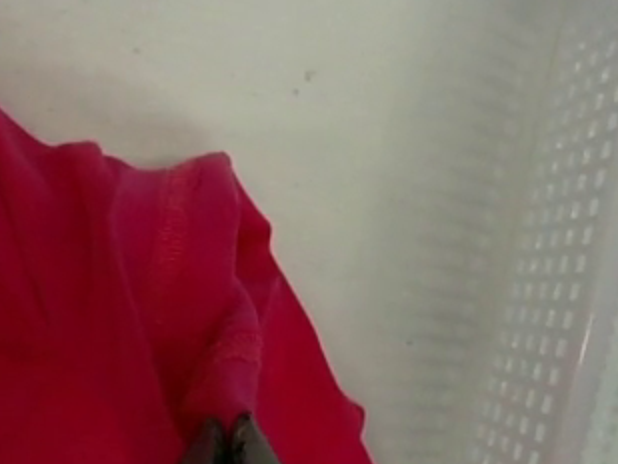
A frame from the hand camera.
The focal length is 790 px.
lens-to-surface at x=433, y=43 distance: 354 mm.
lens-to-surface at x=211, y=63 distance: 316 mm.
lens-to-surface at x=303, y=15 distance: 331 mm.
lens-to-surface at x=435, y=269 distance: 356 mm.
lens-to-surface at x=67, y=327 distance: 249 mm.
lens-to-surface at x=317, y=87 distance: 333 mm.
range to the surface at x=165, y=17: 309 mm.
